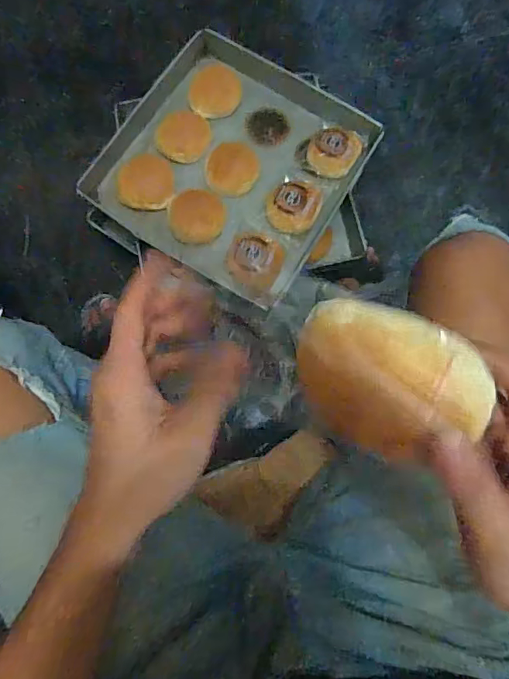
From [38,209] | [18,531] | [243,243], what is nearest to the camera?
[18,531]

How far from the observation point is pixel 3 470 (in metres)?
0.441

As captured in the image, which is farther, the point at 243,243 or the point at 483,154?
the point at 483,154

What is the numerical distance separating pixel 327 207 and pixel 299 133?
6.69 inches

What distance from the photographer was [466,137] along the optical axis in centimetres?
108.2

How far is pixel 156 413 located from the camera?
293mm

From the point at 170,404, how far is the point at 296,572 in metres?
0.269

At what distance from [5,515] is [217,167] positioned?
2.163 ft

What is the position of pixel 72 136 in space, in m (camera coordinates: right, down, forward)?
(-0.386, -0.434, 0.998)

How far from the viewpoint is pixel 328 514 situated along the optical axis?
19.76 inches

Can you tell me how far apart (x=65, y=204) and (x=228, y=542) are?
761 mm

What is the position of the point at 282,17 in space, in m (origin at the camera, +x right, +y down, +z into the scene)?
(0.070, -0.809, 1.154)

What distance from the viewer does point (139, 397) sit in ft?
0.950

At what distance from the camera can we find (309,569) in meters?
0.484

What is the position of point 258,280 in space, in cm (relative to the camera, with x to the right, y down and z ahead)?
(0.6, -10.4, 83.5)

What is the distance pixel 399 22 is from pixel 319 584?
116.7 cm

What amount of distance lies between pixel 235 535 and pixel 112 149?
0.682 metres

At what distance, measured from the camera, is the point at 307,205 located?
34.22 inches

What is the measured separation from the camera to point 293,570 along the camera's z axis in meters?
0.486

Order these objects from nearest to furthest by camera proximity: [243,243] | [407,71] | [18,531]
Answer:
[18,531], [243,243], [407,71]

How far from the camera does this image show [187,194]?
0.890 metres

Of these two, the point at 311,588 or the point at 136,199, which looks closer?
the point at 311,588

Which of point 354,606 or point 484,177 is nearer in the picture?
point 354,606
